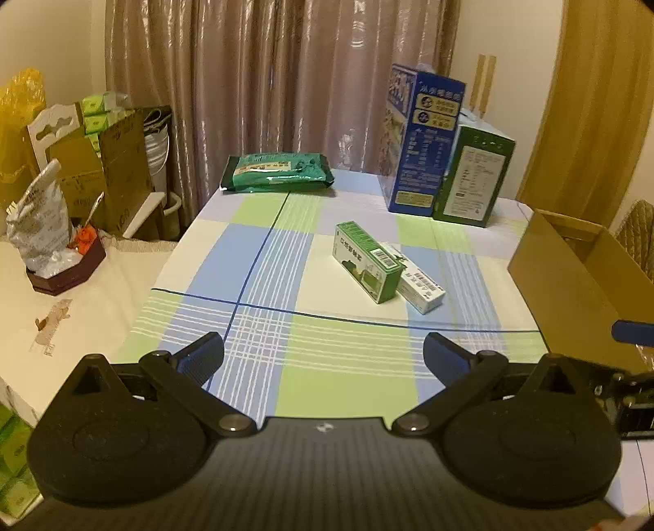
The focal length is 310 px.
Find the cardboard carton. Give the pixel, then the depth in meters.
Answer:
(571, 282), 0.314 meters

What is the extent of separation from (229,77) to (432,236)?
130.1cm

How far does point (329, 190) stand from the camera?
632 mm

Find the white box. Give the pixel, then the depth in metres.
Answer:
(421, 282), 0.398 metres

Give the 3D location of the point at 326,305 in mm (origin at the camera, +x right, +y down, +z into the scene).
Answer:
(2, 57, 389)

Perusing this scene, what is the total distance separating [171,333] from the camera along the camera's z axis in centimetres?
32.4

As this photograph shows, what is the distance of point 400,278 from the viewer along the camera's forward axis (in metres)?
0.405

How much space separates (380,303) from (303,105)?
1219mm

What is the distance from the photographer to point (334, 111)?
1.371 m

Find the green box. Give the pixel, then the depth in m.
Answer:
(367, 262), 0.390 m

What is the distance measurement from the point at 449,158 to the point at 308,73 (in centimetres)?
103.1

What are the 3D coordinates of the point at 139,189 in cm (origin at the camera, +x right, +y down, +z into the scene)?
(-78.8, -30.7, 110.7)

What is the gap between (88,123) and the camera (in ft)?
2.965

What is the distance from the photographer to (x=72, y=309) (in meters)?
0.616

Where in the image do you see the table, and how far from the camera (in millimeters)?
(253, 262), 437 millimeters

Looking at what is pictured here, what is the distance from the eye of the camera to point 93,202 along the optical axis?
83.0 centimetres

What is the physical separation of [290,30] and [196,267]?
126.1cm

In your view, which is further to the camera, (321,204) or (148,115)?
(148,115)

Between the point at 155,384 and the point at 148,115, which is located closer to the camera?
the point at 155,384

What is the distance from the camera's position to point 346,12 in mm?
1063

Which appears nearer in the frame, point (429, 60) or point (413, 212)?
point (413, 212)
